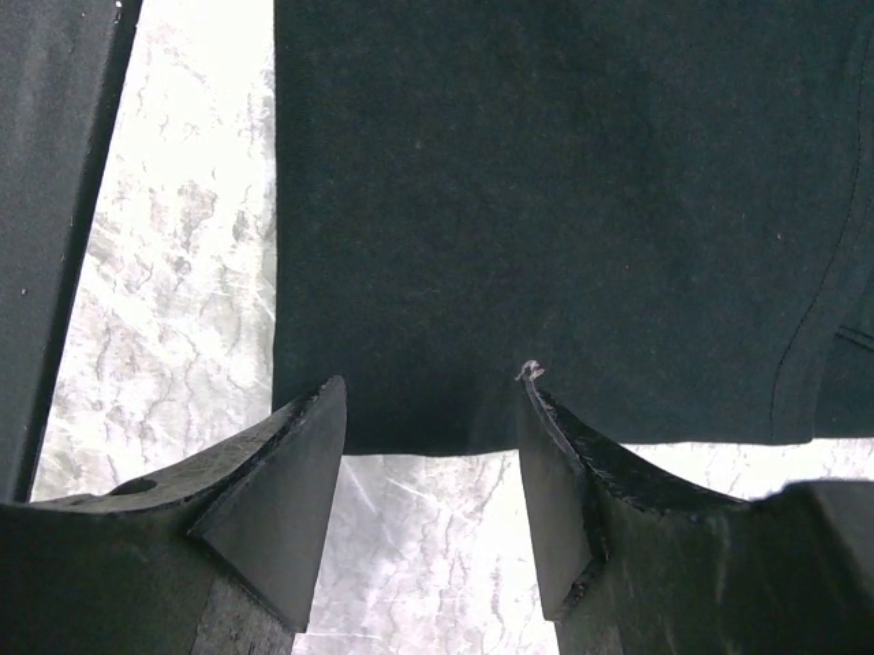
distance gripper fingertips→the black cloth at <615, 191> (cm)? Digits only.
=> 10.1
